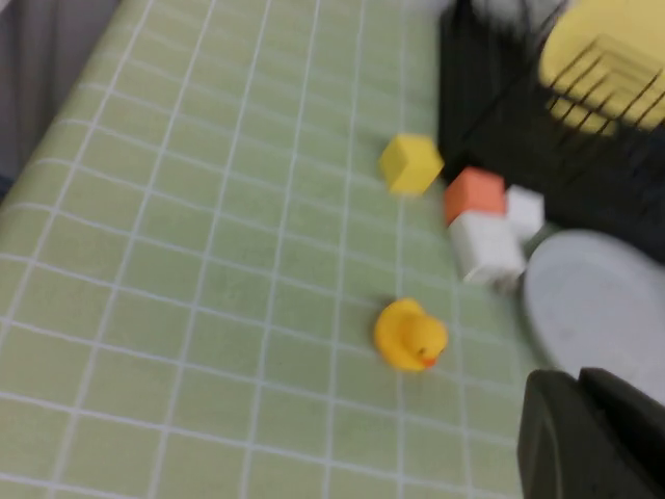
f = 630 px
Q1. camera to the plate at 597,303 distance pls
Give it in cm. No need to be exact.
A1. 55 cm, roughly.

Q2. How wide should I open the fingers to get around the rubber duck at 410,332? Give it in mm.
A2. 52 mm wide.

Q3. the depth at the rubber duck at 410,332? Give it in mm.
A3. The camera is 417 mm from the rubber duck at 410,332.

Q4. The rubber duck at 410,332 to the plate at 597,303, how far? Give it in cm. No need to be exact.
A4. I'd say 22 cm.

